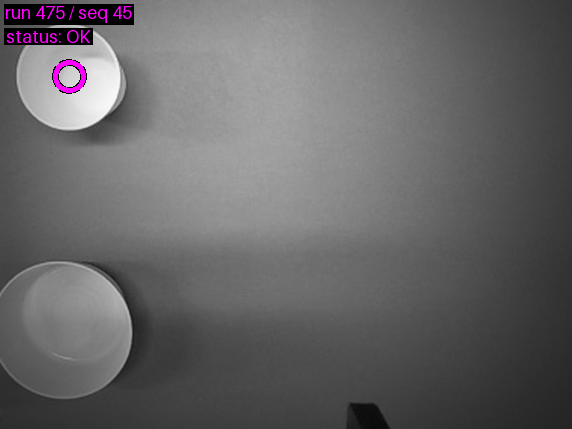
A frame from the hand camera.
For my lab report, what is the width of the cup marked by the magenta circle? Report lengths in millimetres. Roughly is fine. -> 82 mm
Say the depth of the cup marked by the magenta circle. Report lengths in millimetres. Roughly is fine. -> 502 mm
